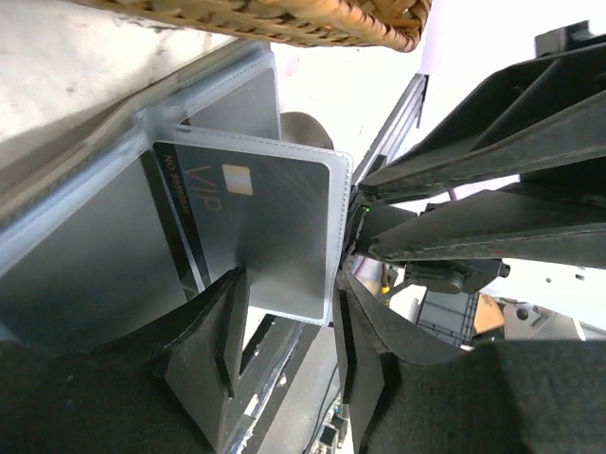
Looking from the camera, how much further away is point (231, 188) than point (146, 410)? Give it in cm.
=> 5.0 cm.
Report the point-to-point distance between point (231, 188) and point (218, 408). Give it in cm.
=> 6.6 cm.
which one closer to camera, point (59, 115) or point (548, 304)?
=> Point (59, 115).
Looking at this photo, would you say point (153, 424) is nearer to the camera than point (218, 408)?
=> Yes.
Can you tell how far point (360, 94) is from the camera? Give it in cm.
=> 31.2 cm.
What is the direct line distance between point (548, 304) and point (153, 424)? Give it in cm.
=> 36.0 cm.
